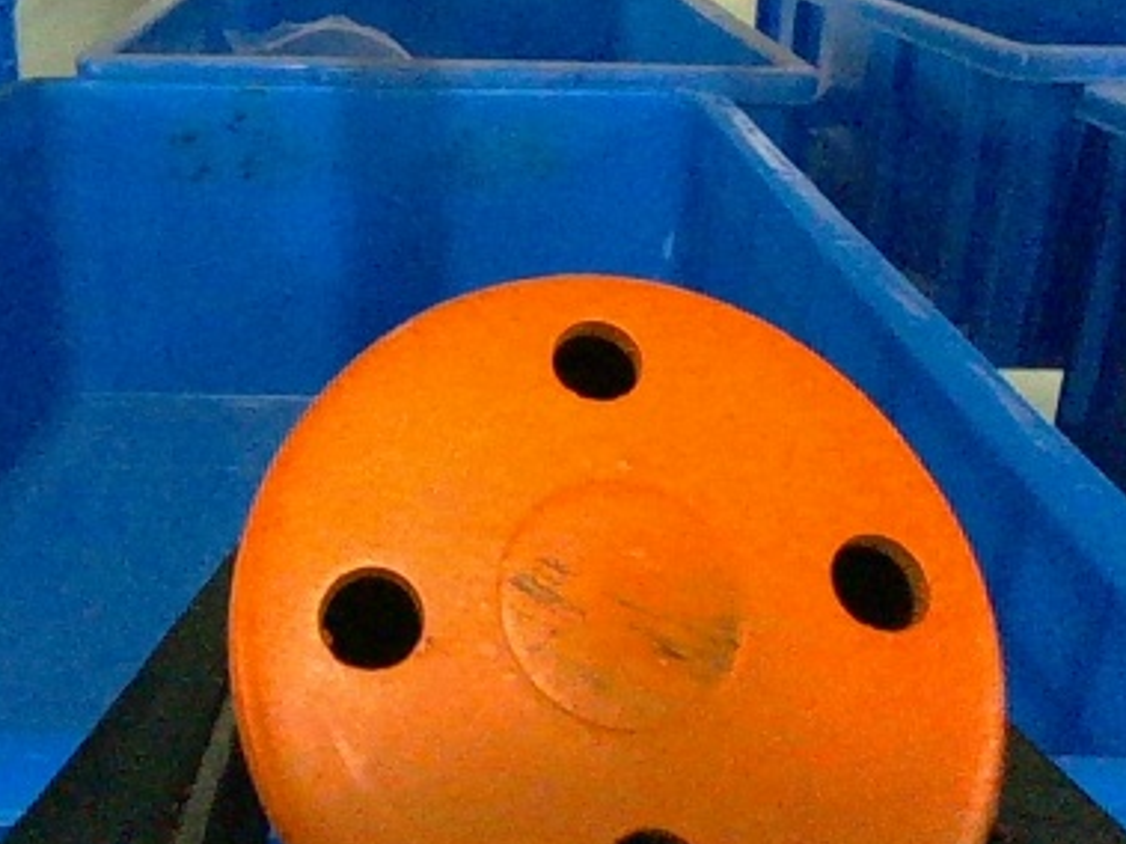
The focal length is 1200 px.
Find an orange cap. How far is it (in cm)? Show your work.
Position in the image: (619, 682)
Endpoints: (233, 634), (993, 634)
Span in pixels = 993 − 233 = 760 px
Physical span ≈ 4.2 cm
Distance = focal length × physical span / span in pixels = 1200 × 4.2 / 760 = 6.6 cm
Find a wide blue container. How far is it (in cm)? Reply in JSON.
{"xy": [955, 69], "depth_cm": 62.5}
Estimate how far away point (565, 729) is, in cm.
6.2
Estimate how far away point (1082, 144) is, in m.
0.562
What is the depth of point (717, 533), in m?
0.065
